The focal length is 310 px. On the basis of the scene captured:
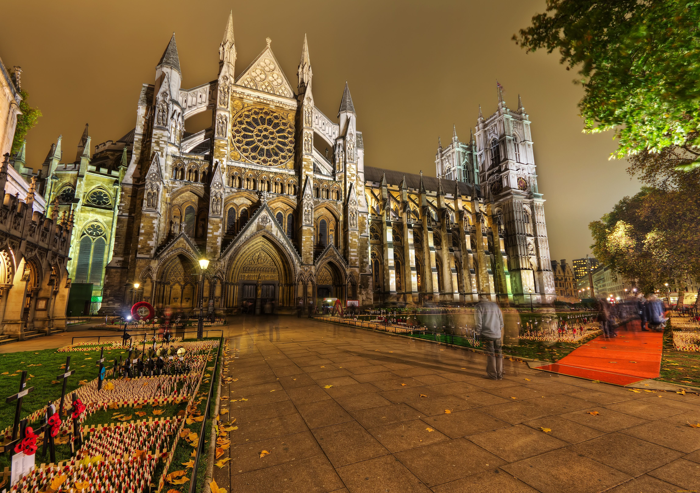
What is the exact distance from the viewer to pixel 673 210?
19406 millimetres

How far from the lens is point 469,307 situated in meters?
38.1

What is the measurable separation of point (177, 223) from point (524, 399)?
26728mm

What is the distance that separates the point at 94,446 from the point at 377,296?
109 ft

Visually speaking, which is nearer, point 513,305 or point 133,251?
point 133,251

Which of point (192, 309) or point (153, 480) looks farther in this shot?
point (192, 309)

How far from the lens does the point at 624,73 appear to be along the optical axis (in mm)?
7211

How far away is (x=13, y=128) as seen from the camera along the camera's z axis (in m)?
16.7

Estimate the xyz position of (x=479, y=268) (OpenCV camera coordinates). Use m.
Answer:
(19.12, 3.19, 45.22)

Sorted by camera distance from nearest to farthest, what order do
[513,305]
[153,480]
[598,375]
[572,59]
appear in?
1. [153,480]
2. [598,375]
3. [572,59]
4. [513,305]

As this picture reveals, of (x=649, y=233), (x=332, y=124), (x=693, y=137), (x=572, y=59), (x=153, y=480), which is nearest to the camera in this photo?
(x=153, y=480)

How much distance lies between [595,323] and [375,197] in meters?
29.0

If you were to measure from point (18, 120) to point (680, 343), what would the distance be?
1366 inches

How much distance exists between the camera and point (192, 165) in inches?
1023

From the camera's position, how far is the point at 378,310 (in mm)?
25734

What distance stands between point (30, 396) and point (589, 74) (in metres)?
13.8

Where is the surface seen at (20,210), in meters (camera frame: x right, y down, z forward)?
(-13.23, -1.43, 12.27)

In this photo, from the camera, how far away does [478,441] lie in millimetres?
3400

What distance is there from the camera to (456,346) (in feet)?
31.1

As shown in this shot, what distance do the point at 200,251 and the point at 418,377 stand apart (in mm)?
23038

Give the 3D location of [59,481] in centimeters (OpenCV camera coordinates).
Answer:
(-247, 201, 260)

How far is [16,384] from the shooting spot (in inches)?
228

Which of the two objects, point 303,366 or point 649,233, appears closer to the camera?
point 303,366
